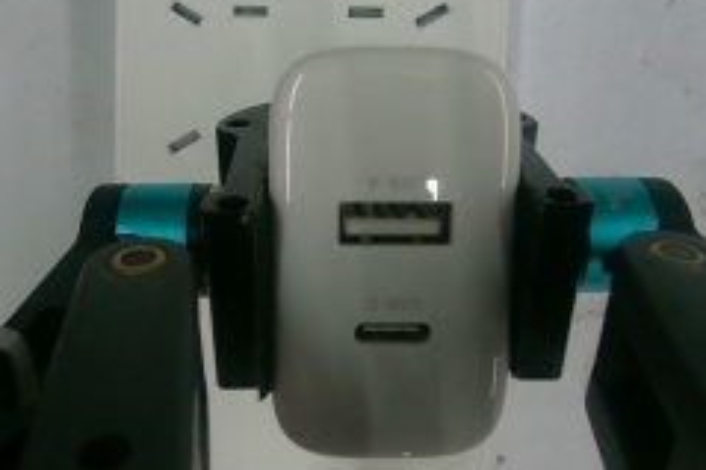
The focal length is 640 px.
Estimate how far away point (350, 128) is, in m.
0.092
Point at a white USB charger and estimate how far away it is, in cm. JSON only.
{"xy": [394, 264], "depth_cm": 9.3}
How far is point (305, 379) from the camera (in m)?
0.096
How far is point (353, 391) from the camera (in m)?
0.096
